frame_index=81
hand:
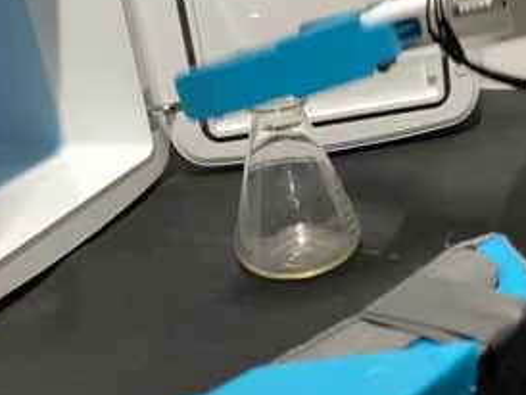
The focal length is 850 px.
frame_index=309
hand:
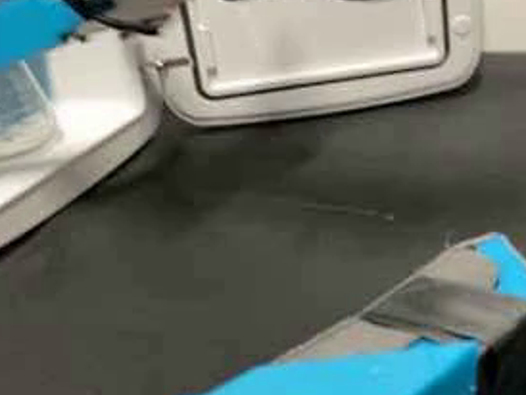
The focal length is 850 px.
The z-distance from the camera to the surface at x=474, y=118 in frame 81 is 75.9 centimetres.
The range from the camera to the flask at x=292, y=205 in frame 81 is 52.5 centimetres.
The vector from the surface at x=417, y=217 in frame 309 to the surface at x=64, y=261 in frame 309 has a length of 21.2 centimetres.
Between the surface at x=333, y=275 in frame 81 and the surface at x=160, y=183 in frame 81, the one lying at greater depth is the surface at x=160, y=183 in frame 81.
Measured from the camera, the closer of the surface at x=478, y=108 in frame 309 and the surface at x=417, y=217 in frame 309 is the surface at x=417, y=217 in frame 309.
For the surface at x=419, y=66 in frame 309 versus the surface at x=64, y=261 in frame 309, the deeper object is the surface at x=419, y=66 in frame 309.
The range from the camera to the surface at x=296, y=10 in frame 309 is 69.7 centimetres.
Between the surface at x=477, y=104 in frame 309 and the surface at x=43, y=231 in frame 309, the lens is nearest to the surface at x=43, y=231 in frame 309.
